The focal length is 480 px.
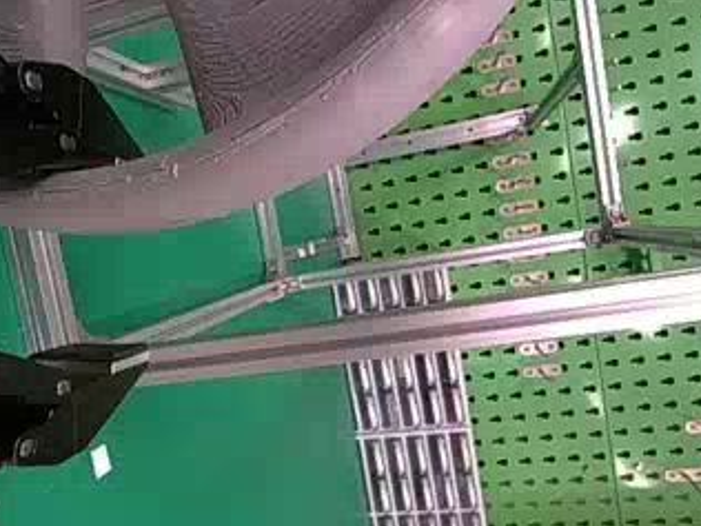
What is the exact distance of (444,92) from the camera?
3.316 feet

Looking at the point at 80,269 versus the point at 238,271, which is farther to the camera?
the point at 238,271

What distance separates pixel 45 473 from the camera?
273 mm

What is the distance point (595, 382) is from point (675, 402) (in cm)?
15.9

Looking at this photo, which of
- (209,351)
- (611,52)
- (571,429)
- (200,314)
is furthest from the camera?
(571,429)

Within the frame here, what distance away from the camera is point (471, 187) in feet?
3.33

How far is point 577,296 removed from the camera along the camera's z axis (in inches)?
8.40

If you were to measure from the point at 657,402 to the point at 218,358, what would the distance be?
1.04m

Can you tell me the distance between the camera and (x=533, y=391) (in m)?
1.03

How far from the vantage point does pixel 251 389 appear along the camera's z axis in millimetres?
550

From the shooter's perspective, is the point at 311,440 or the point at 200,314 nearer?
the point at 200,314

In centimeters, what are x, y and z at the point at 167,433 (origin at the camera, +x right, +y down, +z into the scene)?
(-14.9, 13.9, 38.7)

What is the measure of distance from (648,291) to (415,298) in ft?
2.30

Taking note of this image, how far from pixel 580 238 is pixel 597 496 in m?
0.75

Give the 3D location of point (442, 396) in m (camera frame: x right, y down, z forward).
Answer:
(0.175, 0.254, 0.910)

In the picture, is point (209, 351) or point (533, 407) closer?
point (209, 351)

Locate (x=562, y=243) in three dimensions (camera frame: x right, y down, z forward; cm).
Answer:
(25.2, -2.4, 57.0)

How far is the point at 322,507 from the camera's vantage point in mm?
700

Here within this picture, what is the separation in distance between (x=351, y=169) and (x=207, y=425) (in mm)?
727

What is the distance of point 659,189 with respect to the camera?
0.94 meters

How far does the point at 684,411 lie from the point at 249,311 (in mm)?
924

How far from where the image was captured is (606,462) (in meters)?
1.01

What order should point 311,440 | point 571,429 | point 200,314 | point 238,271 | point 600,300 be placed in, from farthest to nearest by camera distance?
point 571,429 → point 311,440 → point 238,271 → point 200,314 → point 600,300
